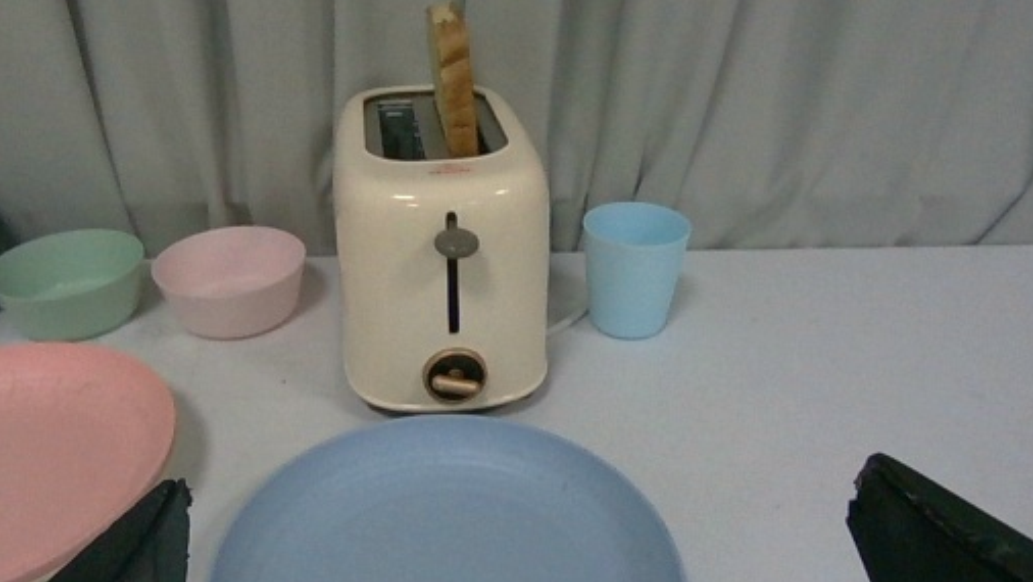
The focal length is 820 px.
the cream toaster how wide
[centimetres] A rough figure will do. It measures about 12 cm.
From where this photo was taken, how far away is the cream toaster? [centimetres] A rough figure will do. The cream toaster sits about 44 cm away.
From end to end, how long is the cream toaster? [centimetres] A rough figure will do. I make the cream toaster about 18 cm.
